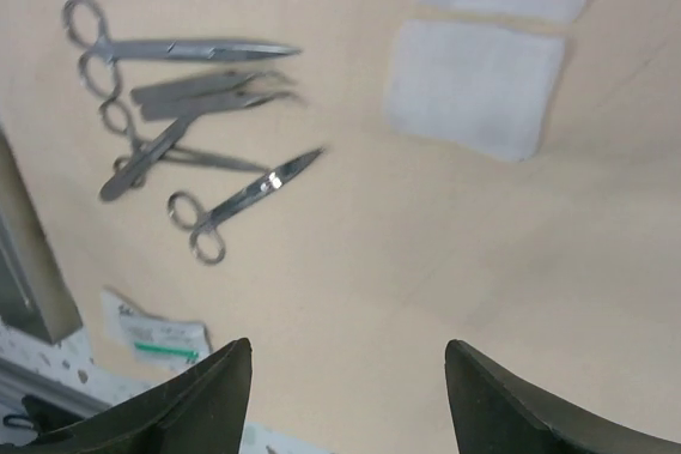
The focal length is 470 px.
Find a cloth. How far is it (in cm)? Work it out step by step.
Location: (476, 72)
Edge pixels: (389, 68), (547, 101)
Span in pixels = √((547 − 389)² + (101 − 68)²) = 161 px
Physical span ≈ 6.9 cm
Distance = focal length × physical span / span in pixels = 470 × 6.9 / 161 = 20.1 cm
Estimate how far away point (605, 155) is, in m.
0.19
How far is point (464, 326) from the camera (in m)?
0.26
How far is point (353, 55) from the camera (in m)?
0.21
